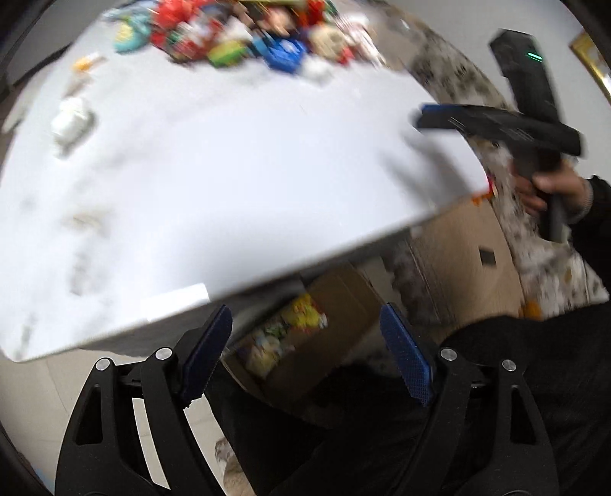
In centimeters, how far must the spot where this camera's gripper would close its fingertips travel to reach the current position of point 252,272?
5.3

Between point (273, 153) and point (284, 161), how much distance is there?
13 millimetres

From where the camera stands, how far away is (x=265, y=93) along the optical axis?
22.9 cm

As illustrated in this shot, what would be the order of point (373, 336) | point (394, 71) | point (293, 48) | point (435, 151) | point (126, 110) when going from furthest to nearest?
point (373, 336)
point (394, 71)
point (435, 151)
point (293, 48)
point (126, 110)

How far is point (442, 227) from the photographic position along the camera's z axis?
82.4 centimetres

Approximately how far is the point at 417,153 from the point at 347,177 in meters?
0.150

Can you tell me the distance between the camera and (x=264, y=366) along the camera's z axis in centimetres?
70.3

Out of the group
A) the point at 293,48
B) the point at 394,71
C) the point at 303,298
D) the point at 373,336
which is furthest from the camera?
the point at 373,336

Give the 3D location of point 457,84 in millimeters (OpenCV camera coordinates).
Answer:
(851, -948, 888)

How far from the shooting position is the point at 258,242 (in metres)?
0.171

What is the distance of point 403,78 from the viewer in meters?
0.404

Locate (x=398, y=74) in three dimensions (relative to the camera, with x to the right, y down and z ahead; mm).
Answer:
(209, -409, 404)

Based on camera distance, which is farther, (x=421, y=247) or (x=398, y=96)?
(x=421, y=247)

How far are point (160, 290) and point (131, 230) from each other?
0.173 ft

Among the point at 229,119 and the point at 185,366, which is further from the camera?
the point at 229,119

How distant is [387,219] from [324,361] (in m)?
0.662

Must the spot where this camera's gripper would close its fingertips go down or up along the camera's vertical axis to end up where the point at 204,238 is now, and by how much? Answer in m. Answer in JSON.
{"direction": "up", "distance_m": 0.044}

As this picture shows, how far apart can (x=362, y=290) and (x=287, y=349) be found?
0.339m

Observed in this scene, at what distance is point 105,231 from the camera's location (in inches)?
5.13

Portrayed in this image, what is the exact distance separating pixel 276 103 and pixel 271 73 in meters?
0.077

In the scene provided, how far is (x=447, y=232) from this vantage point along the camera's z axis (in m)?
0.815

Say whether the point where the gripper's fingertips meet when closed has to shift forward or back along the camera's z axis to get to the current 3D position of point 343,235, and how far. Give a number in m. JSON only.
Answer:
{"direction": "forward", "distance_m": 0.068}

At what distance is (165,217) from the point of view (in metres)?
0.152

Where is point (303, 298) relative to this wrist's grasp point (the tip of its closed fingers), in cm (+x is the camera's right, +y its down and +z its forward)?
(-1.4, 13.4, 68.7)

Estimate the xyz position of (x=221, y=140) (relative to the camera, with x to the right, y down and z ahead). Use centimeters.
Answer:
(-7.9, -10.1, 18.9)

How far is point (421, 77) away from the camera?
105.4 centimetres

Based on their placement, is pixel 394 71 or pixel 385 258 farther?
pixel 385 258
